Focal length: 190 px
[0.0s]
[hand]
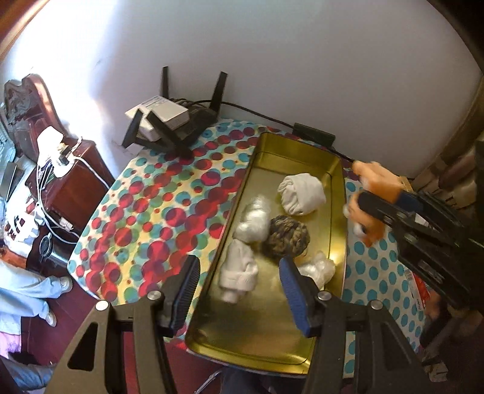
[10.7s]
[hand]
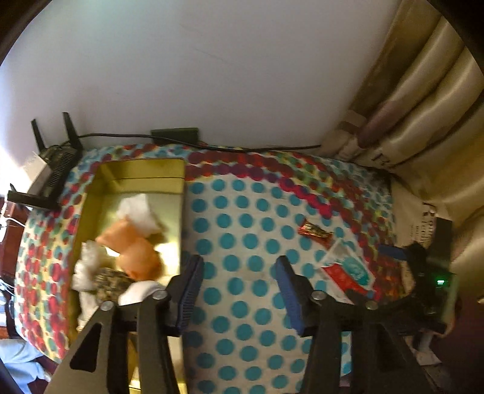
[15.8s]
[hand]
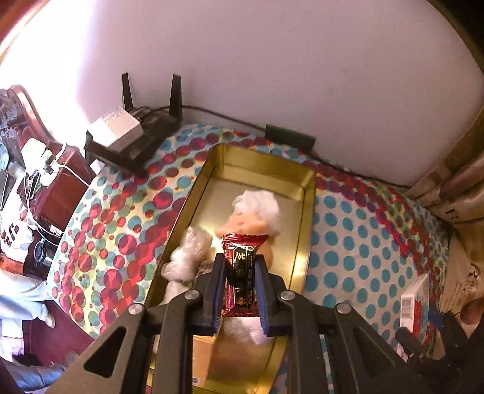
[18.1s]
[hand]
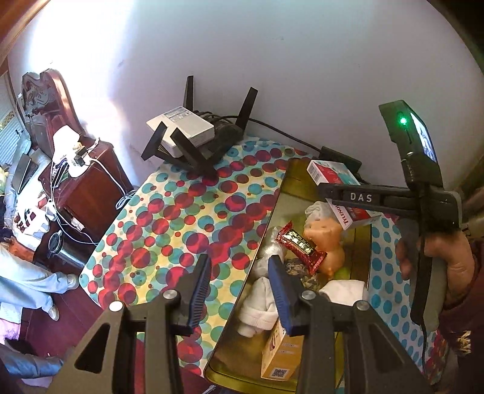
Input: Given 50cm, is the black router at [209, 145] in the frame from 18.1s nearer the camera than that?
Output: Yes.
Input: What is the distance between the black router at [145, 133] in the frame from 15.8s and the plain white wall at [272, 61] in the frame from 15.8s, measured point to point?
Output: 25.4cm.
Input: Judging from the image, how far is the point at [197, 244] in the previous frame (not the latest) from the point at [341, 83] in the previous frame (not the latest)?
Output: 31.5cm.
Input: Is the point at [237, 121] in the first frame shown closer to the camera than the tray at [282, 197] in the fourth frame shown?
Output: No.
